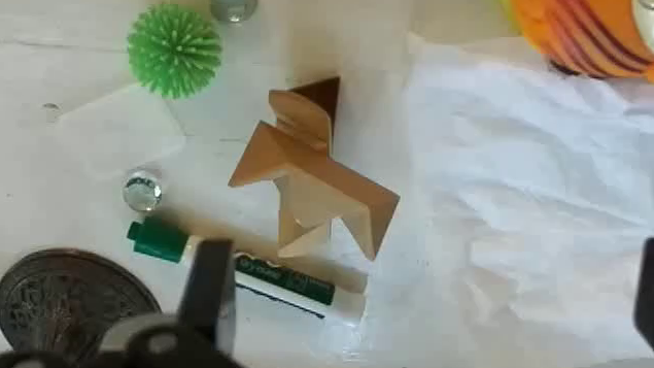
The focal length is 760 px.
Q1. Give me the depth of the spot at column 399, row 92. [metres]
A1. 0.32

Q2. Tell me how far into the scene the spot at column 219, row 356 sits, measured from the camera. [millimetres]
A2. 112

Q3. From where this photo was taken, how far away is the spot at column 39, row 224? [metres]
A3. 0.38

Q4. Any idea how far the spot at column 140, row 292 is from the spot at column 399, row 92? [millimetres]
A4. 175

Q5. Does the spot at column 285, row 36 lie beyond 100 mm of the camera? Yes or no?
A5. Yes

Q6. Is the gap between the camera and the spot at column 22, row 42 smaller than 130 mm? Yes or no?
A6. No

